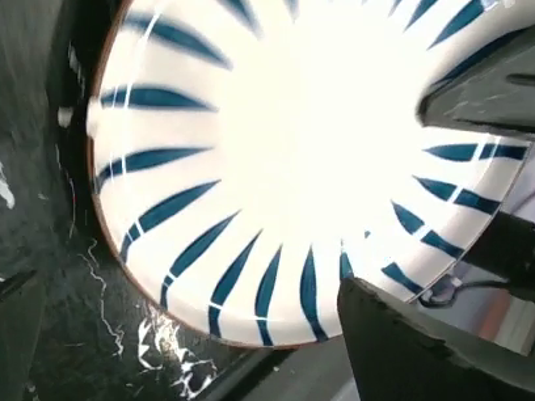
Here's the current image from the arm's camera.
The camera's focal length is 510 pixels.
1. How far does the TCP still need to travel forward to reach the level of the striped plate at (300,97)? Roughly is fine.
About 4 in
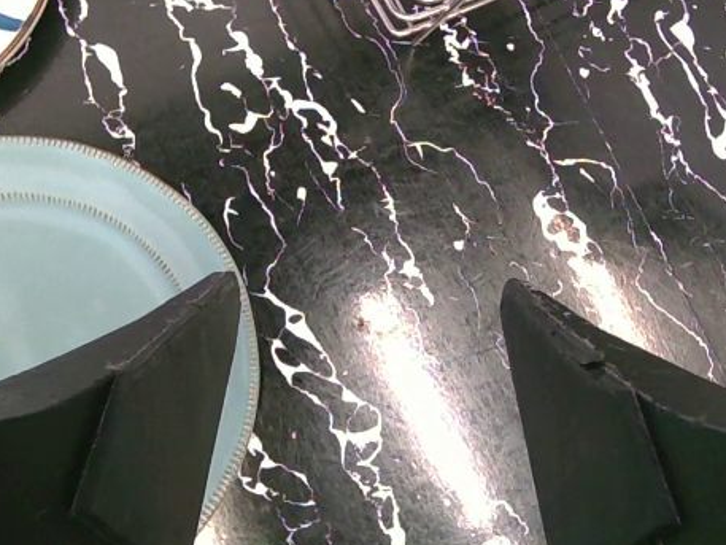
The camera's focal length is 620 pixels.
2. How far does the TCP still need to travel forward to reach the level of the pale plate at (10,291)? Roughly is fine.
About 3 in
